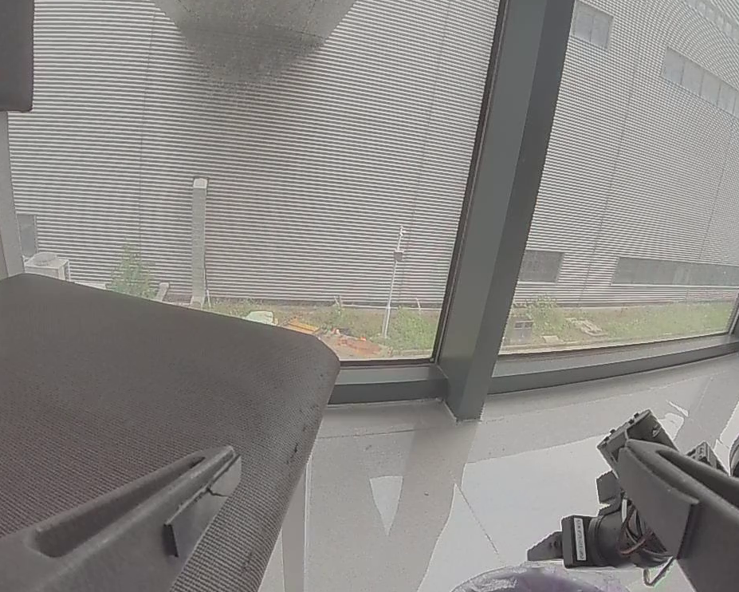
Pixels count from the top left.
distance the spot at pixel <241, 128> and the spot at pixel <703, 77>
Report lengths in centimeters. 127.0
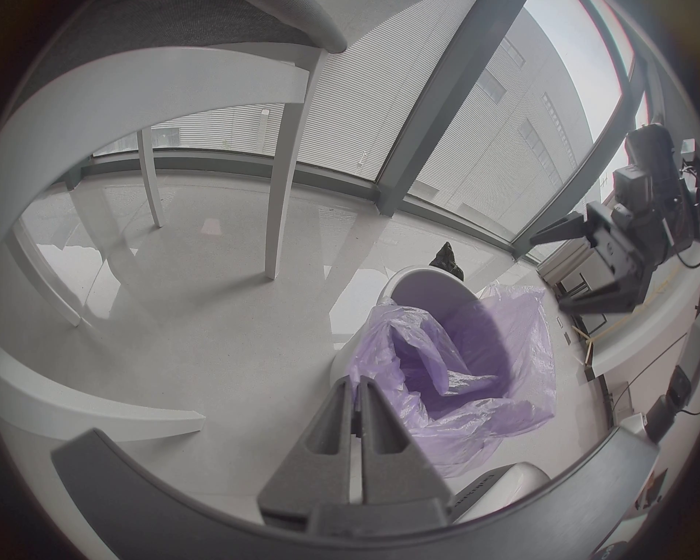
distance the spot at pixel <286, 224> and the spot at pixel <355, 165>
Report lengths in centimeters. 44.0
